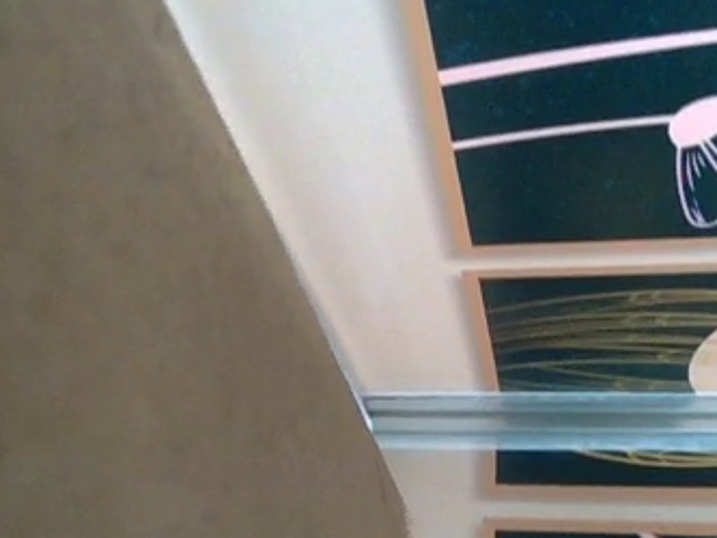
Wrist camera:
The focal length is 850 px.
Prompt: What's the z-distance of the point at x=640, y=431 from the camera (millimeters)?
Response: 764 millimeters

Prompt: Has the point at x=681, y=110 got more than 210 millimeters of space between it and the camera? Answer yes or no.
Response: Yes

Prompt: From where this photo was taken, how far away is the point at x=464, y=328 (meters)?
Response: 0.688 meters

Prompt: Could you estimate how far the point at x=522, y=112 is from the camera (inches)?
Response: 18.3 inches

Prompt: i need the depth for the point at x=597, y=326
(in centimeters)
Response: 66.5 centimeters

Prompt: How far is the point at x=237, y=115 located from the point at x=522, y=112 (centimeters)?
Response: 15.5 centimeters

